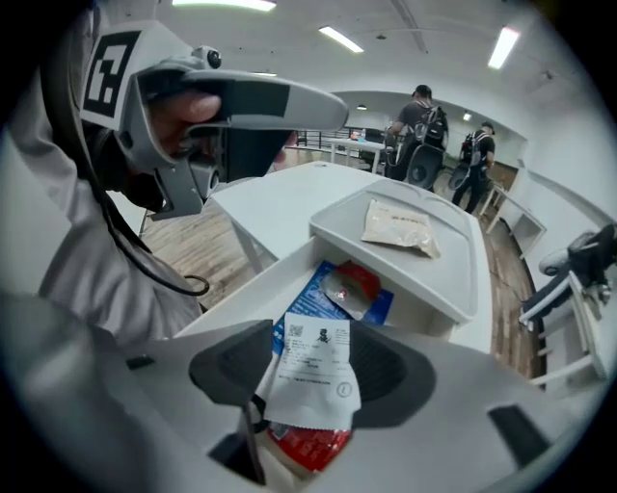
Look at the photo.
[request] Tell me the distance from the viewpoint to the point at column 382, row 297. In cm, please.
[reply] 15.6 centimetres
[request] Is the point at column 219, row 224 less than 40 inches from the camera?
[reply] No
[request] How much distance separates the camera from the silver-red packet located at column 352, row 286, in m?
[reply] 0.159 metres
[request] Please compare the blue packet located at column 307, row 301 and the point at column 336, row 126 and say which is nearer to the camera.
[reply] The point at column 336, row 126
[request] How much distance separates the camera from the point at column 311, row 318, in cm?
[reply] 15.2 centimetres
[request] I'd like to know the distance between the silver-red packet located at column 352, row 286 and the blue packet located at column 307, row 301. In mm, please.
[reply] 55 millimetres
